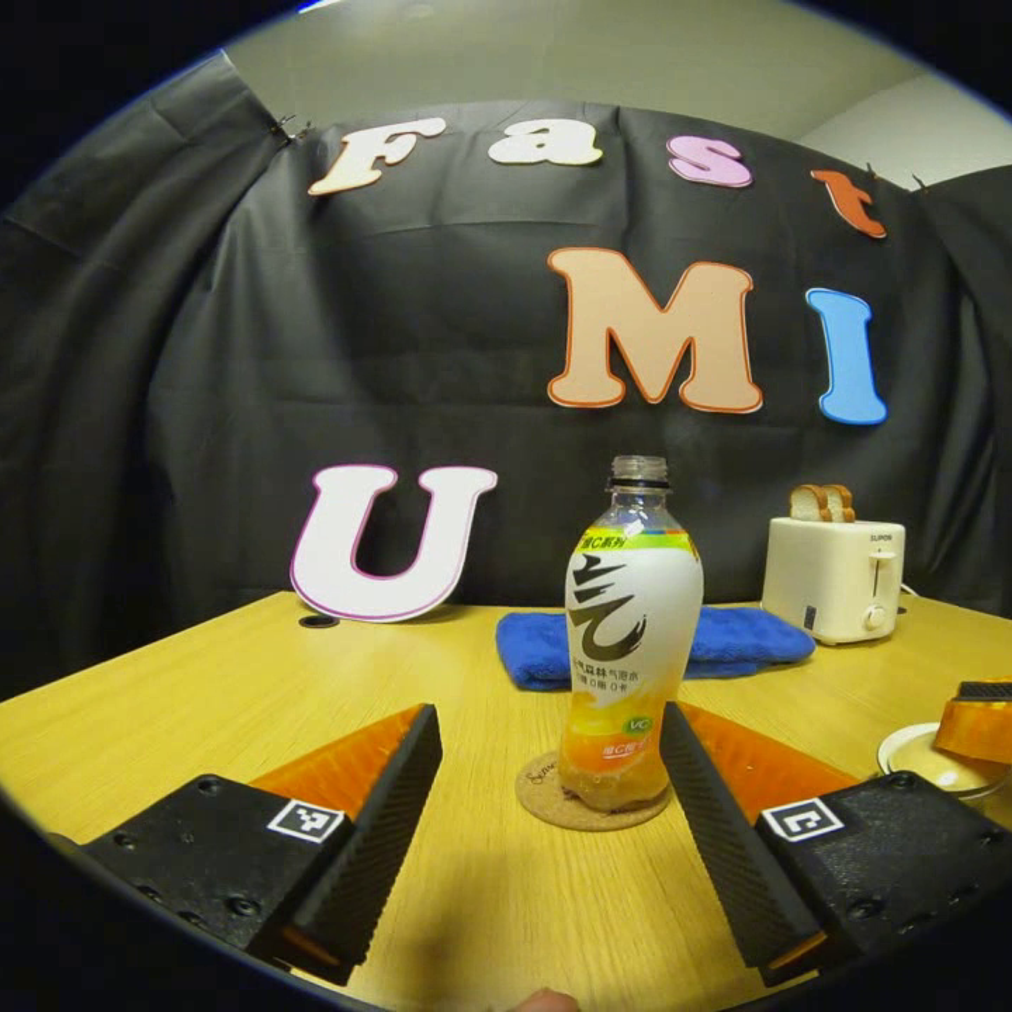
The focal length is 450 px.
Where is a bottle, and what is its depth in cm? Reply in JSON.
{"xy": [631, 571], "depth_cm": 17.1}
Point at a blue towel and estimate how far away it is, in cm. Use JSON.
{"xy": [744, 641], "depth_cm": 40.3}
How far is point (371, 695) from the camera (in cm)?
32.7
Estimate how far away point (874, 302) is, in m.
0.655
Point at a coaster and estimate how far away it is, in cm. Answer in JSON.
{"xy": [544, 796], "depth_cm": 20.6}
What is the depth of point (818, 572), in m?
0.463
